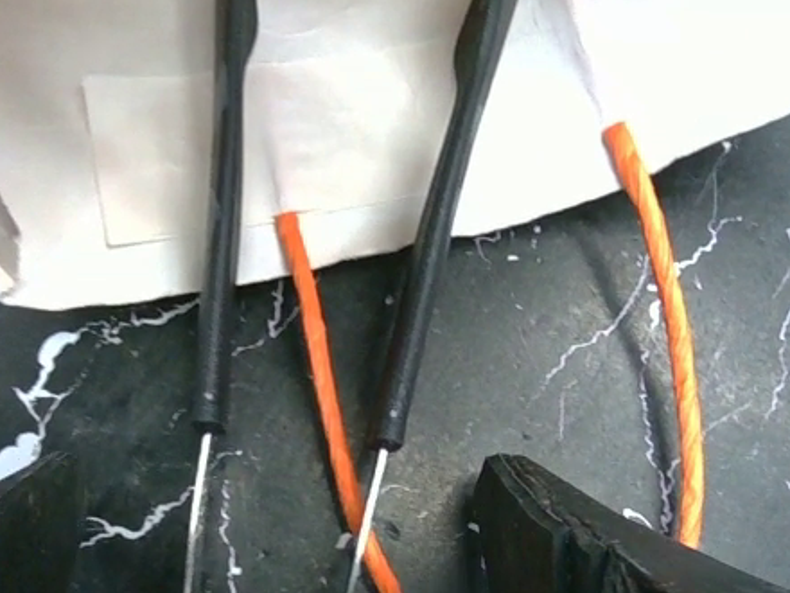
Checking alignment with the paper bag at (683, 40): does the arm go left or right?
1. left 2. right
2

